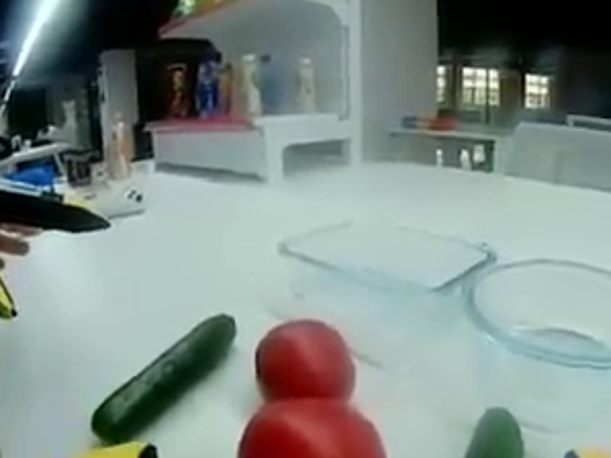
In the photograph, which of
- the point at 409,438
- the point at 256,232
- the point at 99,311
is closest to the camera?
the point at 409,438

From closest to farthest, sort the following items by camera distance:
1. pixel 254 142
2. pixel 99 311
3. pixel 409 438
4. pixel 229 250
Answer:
1. pixel 409 438
2. pixel 99 311
3. pixel 229 250
4. pixel 254 142

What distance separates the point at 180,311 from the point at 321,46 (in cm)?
111.5

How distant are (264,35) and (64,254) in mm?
1104

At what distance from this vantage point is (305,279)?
1.396 feet

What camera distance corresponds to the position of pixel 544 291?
0.327 m

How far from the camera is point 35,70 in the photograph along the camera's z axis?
5439mm

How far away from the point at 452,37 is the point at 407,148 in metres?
1.646

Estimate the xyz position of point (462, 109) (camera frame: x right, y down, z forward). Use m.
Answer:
(1.515, -1.190, 3.901)

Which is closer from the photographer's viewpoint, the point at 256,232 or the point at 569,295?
the point at 569,295

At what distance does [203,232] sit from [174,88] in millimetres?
1003

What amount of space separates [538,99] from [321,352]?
395.7cm

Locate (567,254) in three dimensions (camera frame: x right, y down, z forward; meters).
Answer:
(0.364, 0.033, 0.522)

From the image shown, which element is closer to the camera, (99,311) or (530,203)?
(99,311)

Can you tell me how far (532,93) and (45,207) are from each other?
4.017 meters

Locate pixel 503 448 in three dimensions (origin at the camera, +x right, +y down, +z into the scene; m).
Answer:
(0.103, 0.118, 0.190)

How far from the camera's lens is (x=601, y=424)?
219mm

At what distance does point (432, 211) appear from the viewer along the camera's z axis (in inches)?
30.07

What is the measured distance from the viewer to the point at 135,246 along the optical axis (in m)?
0.673

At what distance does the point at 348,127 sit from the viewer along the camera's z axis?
1.336m

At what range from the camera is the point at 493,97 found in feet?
11.994

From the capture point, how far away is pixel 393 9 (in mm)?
3131

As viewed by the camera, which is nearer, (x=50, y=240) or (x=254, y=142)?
(x=50, y=240)
